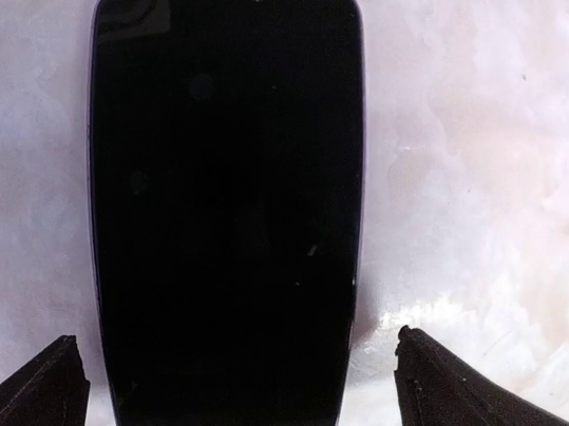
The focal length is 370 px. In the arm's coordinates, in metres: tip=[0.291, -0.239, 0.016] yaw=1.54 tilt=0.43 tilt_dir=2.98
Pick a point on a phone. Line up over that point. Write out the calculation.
Phone: pixel (226, 194)
Spot straight below the gripper: (238, 348)
Error right in the picture ≈ -0.002 m
Error up in the picture ≈ 0.045 m
Picture right, in the arm's axes = (cos(yaw), sin(yaw)) = (cos(1.54), sin(1.54)) = (0.031, 1.000)
Picture up, in the arm's axes = (-sin(yaw), cos(yaw)) = (-1.000, 0.031)
Move = error right * picture right + error up * picture up = -0.002 * (0.031, 1.000) + 0.045 * (-1.000, 0.031) = (-0.045, -0.001) m
New position = tip + move = (0.291, -0.239) + (-0.045, -0.001) = (0.246, -0.240) m
Length of the move = sqrt((-0.045)^2 + (-0.001)^2) = 0.045 m
Lined up already (within 0.02 m)? 0.045 >= 0.02, so no
